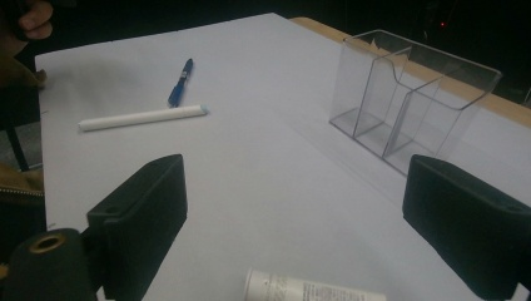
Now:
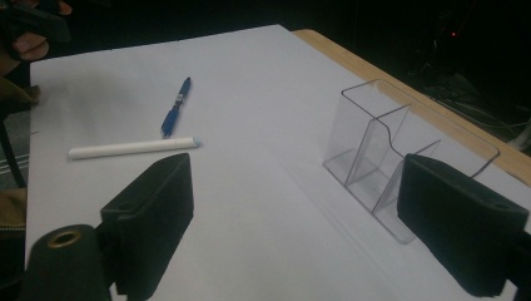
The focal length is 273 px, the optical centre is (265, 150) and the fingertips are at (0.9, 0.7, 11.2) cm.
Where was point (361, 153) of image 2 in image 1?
[365, 107]
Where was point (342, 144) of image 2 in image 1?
[345, 106]
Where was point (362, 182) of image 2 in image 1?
[369, 134]
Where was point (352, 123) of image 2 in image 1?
[354, 75]
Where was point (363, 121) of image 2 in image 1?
[366, 65]
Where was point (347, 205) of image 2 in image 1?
[357, 155]
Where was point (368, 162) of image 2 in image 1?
[373, 117]
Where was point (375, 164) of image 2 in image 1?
[380, 119]
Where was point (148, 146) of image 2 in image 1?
[157, 115]
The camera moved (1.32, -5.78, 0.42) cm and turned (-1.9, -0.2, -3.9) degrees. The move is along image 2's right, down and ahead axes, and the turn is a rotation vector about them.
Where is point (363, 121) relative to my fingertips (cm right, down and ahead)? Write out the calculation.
Same point in image 1: (366, 65)
Lens distortion: small
With the camera's turn undone = (366, 65) rotated by (1.9, 0.2, 3.9) degrees = (374, 62)
Parallax in y = 62 - 121 = -59 px
Pixels from centre = 62 - 150 = -88 px
Depth = (focal length * move down - pixels from centre * move ahead) / parallax = (273 * (-5.78) - (-88) * 0.42) / (-59) = (-1577.94 - (-36.96)) / (-59) = -1540.98 / (-59) = 26.1 cm
Right of the camera = (x - centre x) * depth / focal length = (363 - 265) * 26.1 / 273 = 9.4 cm
Down from the camera = (y - centre y) * depth / focal length = (121 - 150) * 26.1 / 273 = -2.8 cm
From the fingertips = (right, down, depth) - fingertips = (9.4, -2.8, 26.1) - (0.9, 0.7, 11.2) = (8.5, -3.5, 14.9) cm
Between the fingers? no
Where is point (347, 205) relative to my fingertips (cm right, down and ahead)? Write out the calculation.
Same point in image 1: (357, 155)
Lens distortion: small
With the camera's turn undone = (357, 155) rotated by (1.9, 0.2, 3.9) degrees = (358, 152)
Parallax in y = 152 - 205 = -53 px
Pixels from centre = 152 - 150 = 2 px
Depth = (focal length * move down - pixels from centre * move ahead) / parallax = (273 * (-5.78) - 2 * 0.42) / (-53) = (-1577.94 - 0.84) / (-53) = -1578.78 / (-53) = 29.8 cm
Right of the camera = (x - centre x) * depth / focal length = (347 - 265) * 29.8 / 273 = 9.0 cm
Down from the camera = (y - centre y) * depth / focal length = (205 - 150) * 29.8 / 273 = 6.0 cm
From the fingertips = (right, down, depth) - fingertips = (9.0, 6.0, 29.8) - (0.9, 0.7, 11.2) = (8.1, 5.3, 18.6) cm
Between the fingers? no
